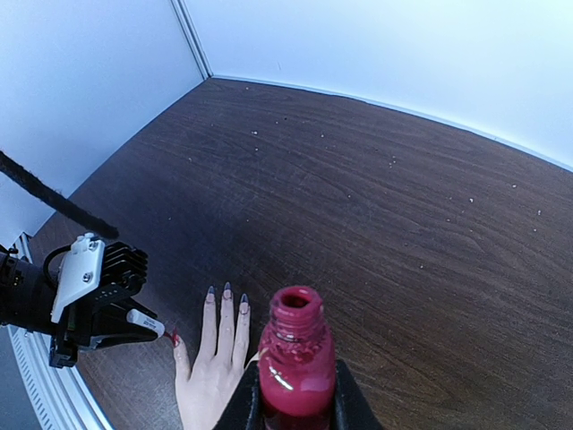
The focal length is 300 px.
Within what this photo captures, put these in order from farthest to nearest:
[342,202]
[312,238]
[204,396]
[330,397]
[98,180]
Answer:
[98,180] → [342,202] → [312,238] → [204,396] → [330,397]

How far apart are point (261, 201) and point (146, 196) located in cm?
24.7

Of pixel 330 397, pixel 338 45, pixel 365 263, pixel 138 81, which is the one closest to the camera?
pixel 330 397

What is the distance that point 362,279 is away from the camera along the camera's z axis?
35.1cm

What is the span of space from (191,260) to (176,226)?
0.080 meters

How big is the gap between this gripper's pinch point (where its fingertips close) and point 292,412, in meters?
0.028

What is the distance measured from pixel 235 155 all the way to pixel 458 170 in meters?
0.390

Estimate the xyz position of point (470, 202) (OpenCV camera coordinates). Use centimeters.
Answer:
(25.6, -1.6, 38.1)

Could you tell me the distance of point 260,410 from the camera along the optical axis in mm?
66

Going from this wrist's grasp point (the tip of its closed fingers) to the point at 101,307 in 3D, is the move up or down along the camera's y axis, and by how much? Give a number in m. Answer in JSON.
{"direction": "down", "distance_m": 0.026}

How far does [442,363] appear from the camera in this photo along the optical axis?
26.7 centimetres

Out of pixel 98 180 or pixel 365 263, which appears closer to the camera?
pixel 365 263

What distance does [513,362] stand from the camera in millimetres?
241

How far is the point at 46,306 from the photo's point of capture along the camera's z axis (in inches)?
6.97

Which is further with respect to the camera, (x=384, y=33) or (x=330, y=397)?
(x=384, y=33)

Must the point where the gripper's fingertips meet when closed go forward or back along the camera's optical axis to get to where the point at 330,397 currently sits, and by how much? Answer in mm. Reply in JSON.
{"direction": "back", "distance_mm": 25}

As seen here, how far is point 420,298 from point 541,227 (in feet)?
0.712

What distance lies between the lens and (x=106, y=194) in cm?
58.7

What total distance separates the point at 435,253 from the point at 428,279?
0.038 metres

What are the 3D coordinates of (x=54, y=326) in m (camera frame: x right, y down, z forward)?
(-0.189, 0.090, 0.179)

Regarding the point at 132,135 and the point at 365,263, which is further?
the point at 132,135

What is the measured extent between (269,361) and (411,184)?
409 mm

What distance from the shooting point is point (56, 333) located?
17.1 centimetres

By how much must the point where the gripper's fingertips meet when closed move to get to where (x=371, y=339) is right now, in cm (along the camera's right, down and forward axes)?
(8.6, 8.3, 21.3)

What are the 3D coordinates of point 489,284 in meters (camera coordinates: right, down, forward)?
(0.239, 0.086, 0.305)

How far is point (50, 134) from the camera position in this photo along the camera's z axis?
573mm

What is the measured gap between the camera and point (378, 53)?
1.657ft
